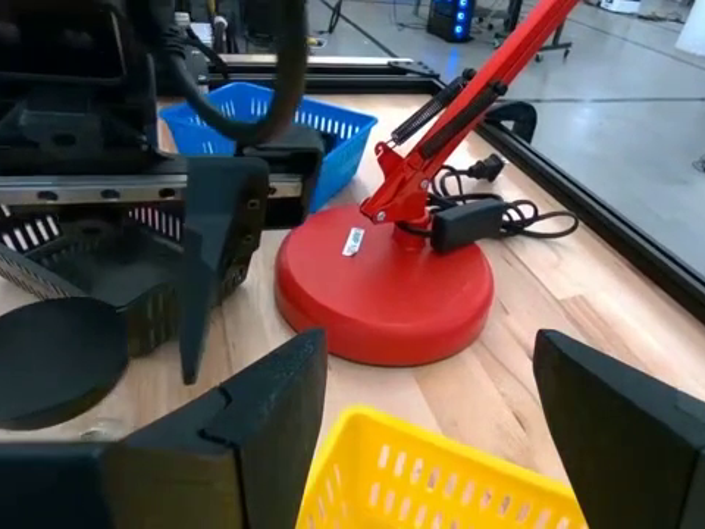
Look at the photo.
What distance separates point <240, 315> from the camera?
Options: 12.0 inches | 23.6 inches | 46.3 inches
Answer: 12.0 inches
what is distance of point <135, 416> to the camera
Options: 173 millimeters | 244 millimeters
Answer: 244 millimeters
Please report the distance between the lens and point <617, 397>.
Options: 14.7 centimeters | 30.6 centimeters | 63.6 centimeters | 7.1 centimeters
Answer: 7.1 centimeters
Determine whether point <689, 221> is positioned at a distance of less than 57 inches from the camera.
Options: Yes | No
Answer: No
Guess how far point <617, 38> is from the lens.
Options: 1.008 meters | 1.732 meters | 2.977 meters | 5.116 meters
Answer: 5.116 meters
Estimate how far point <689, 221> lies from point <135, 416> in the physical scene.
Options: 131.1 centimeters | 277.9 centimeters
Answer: 277.9 centimeters
